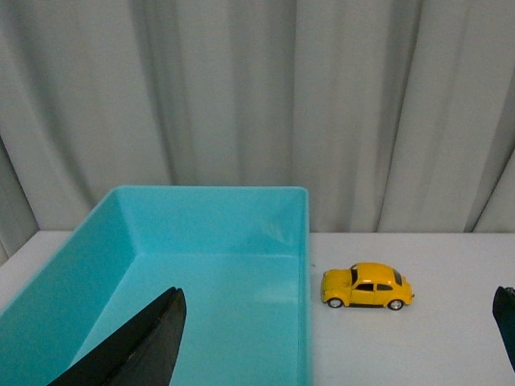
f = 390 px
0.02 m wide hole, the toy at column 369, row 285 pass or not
no
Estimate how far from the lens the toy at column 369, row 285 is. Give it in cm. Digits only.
42.8
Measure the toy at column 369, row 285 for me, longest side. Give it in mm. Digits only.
101
